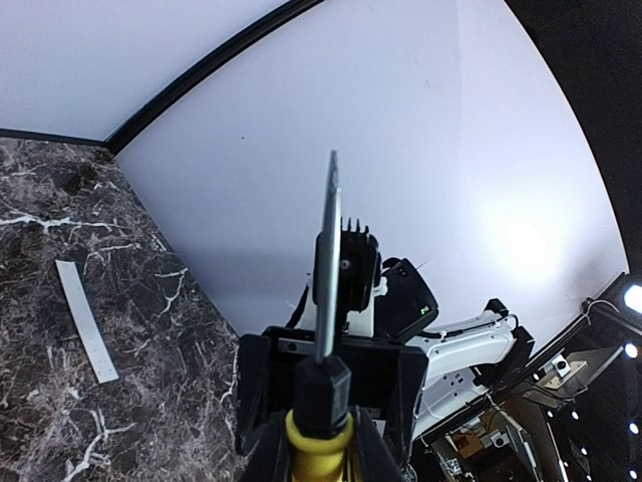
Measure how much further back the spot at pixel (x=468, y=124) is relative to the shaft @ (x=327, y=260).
around 0.560m
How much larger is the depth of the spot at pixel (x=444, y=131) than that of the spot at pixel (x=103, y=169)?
around 0.126m
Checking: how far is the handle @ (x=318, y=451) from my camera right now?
around 0.073m
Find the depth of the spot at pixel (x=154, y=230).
around 0.596m
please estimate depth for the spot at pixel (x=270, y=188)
around 0.683m
